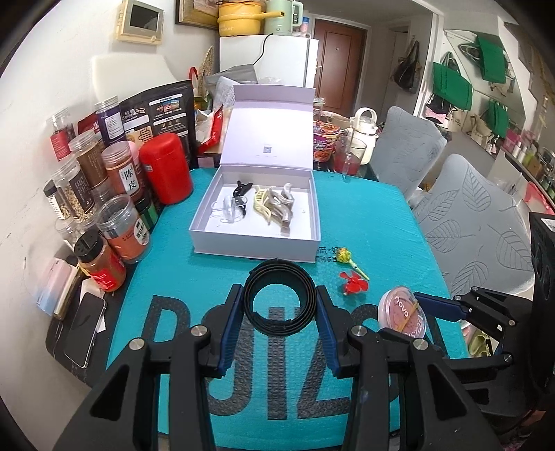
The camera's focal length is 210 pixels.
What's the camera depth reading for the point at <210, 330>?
The point at <210, 330> sits about 80 mm away.
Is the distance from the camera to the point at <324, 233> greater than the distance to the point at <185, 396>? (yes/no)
yes
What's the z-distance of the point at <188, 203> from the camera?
468 mm.
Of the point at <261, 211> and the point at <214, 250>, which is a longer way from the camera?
It would be the point at <261, 211>.
